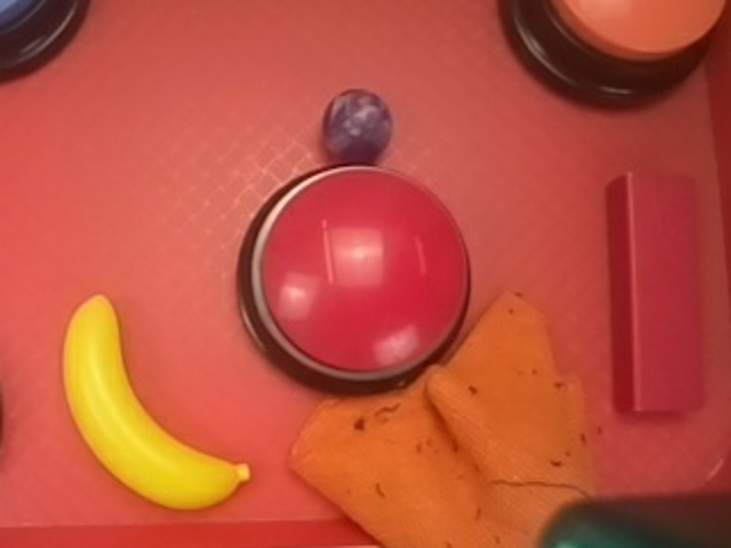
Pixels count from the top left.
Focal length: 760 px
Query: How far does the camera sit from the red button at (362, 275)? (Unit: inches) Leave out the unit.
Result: 10.3
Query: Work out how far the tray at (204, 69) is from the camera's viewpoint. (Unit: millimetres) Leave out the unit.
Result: 298
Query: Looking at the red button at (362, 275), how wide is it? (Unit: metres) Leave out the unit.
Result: 0.081
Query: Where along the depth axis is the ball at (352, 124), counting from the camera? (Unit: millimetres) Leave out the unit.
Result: 271
